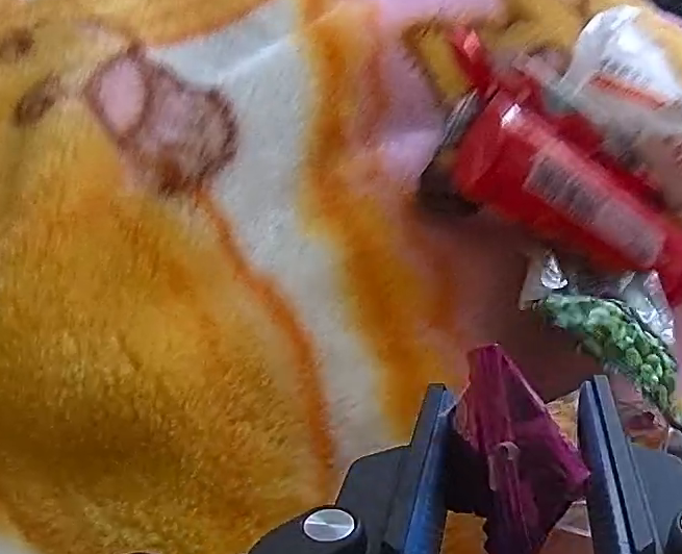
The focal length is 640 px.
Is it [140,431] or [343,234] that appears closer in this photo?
[140,431]

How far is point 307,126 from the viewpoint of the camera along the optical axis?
0.727 ft

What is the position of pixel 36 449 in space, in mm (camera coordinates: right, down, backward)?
(-79, 42, -146)

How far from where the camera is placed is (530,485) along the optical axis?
0.096 m

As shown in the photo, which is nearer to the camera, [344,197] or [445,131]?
[344,197]

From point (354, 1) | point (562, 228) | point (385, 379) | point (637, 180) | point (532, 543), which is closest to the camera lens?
point (532, 543)

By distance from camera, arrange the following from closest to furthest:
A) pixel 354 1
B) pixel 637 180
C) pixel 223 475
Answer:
pixel 223 475, pixel 637 180, pixel 354 1

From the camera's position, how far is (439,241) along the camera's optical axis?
204mm

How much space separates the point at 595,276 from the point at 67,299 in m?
0.160

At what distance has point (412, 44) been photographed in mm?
255

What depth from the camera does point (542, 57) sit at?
277mm

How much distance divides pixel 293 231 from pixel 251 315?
0.034m

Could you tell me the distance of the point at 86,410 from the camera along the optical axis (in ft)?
0.492

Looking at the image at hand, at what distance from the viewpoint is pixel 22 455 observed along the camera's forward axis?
14.5 cm

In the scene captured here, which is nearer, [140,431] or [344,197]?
[140,431]

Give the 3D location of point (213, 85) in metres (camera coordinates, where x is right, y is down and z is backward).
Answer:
(-0.049, -0.068, -0.225)

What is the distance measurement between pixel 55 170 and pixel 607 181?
0.179 m

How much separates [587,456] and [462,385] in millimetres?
78

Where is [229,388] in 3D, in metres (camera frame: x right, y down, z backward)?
(-0.029, 0.028, -0.159)

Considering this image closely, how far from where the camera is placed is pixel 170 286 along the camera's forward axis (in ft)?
0.564

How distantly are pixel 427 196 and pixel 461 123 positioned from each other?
0.033 meters

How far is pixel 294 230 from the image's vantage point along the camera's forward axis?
19.5cm

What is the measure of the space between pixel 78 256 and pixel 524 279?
13.6 cm
